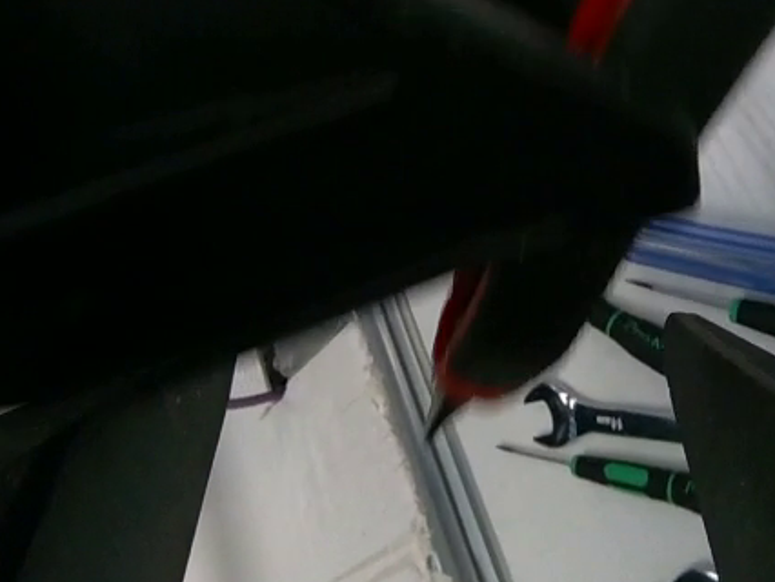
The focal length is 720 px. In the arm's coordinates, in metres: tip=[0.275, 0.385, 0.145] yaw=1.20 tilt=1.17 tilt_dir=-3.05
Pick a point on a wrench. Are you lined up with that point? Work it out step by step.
Wrench: at (577, 417)
Where the gripper would land if lowered straight down: (755, 317)
Error right in the image ≈ -0.084 m
Error up in the image ≈ -0.043 m
Image right, in the arm's axes = (cos(yaw), sin(yaw)) = (cos(1.20), sin(1.20)) = (0.362, 0.932)
Image up, in the arm's axes = (-sin(yaw), cos(yaw)) = (-0.932, 0.362)
Move = error right × image right + error up × image up = -0.084 × (0.362, 0.932) + (-0.043) × (-0.932, 0.362) = (0.010, -0.094) m
Goal = tip + move = (0.275, 0.385) + (0.010, -0.094) = (0.285, 0.291) m
Length of the move = √(0.010² + (-0.094)²) = 0.095 m
Lined up (within 0.02 m)? 0.095 ≥ 0.02, so no
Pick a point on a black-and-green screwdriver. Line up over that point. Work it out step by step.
Black-and-green screwdriver: at (661, 484)
Where the gripper would land if lowered straight down: (755, 317)
Error right in the image ≈ -0.040 m
Error up in the image ≈ -0.063 m
Image right, in the arm's axes = (cos(yaw), sin(yaw)) = (cos(1.20), sin(1.20)) = (0.362, 0.932)
Image up, in the arm's axes = (-sin(yaw), cos(yaw)) = (-0.932, 0.362)
Move = error right × image right + error up × image up = -0.040 × (0.362, 0.932) + (-0.063) × (-0.932, 0.362) = (0.044, -0.060) m
Goal = tip + move = (0.275, 0.385) + (0.044, -0.060) = (0.319, 0.325) m
Length of the move = √(0.044² + (-0.060)²) = 0.074 m
Already lined up (within 0.02 m)? 0.074 ≥ 0.02, so no
